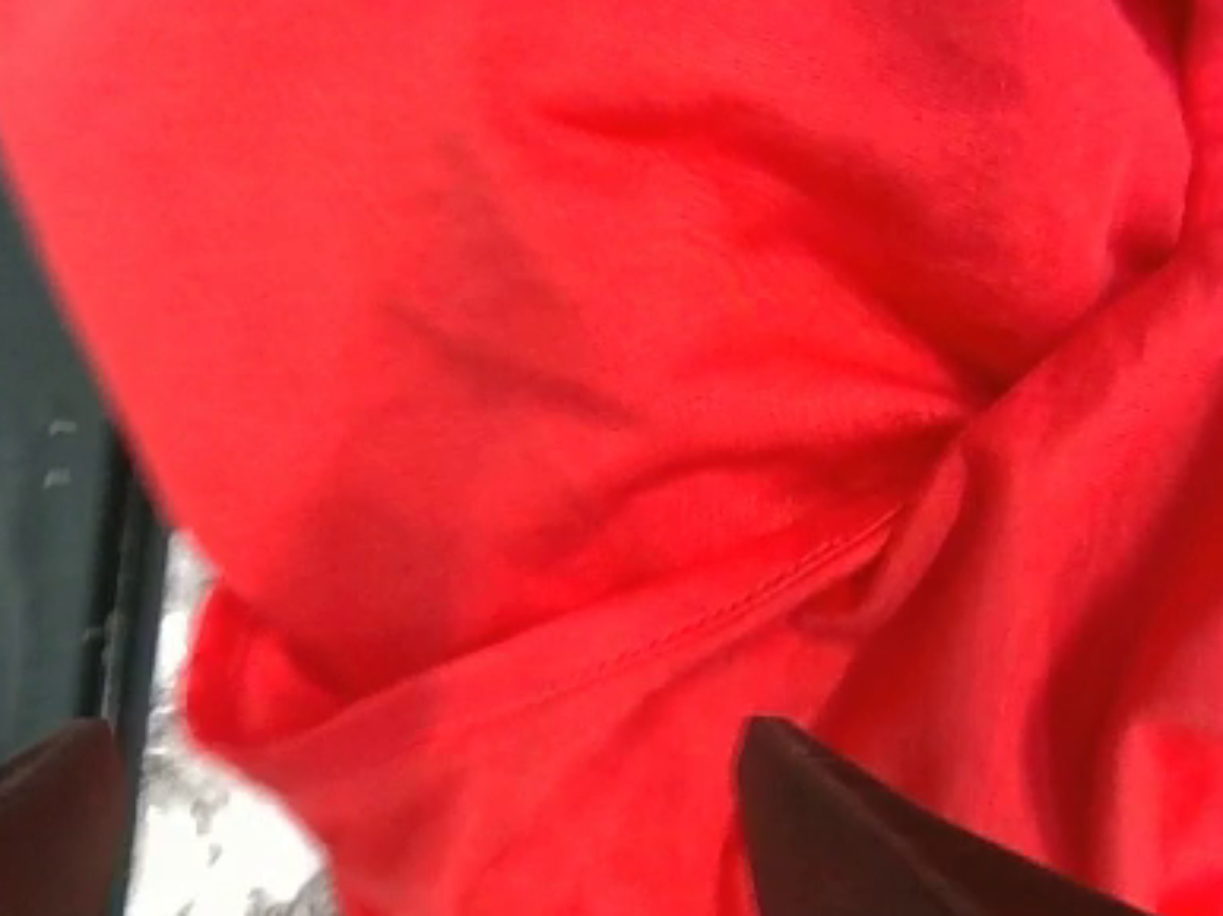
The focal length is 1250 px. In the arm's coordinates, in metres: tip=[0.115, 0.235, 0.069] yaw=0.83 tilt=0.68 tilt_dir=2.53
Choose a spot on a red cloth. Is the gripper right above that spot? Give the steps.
Red cloth: at (863, 277)
Where the gripper would land: (449, 688)
Gap right in the image ≈ 0.053 m
Gap up in the image ≈ 0.055 m
Image right, in the arm's axes = (cos(yaw), sin(yaw)) = (cos(0.83), sin(0.83)) = (0.675, 0.738)
Image up, in the arm's axes = (-sin(yaw), cos(yaw)) = (-0.738, 0.675)
Move = gap right * image right + gap up * image up = 0.053 * (0.675, 0.738) + 0.055 * (-0.738, 0.675) = (-0.005, 0.076) m
Goal = tip + move = (0.115, 0.235) + (-0.005, 0.076) = (0.110, 0.311) m
Length of the move = sqrt((-0.005)^2 + 0.076^2) = 0.076 m
Lined up (within 0.02 m)? 0.076 >= 0.02, so no
